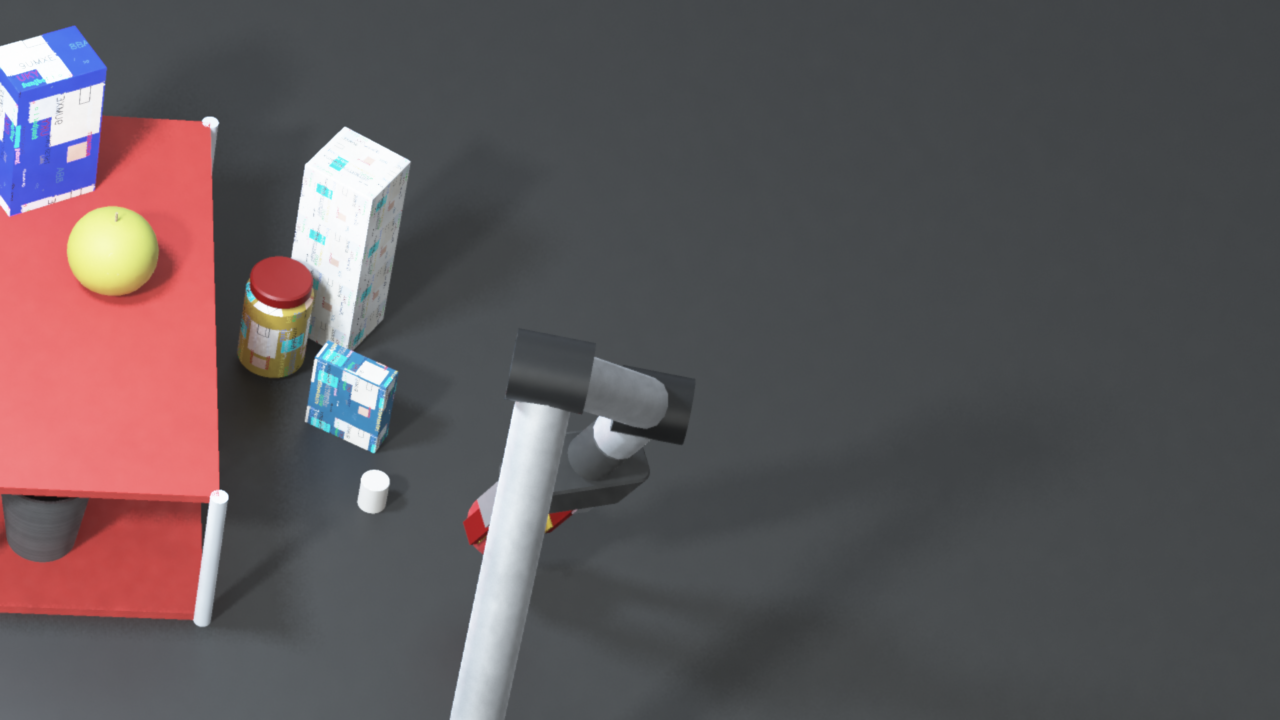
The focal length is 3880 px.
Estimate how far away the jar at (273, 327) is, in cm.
388.0
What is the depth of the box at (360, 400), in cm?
374.3
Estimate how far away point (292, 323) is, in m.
3.718
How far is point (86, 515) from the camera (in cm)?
360.0
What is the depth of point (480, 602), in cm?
319.6
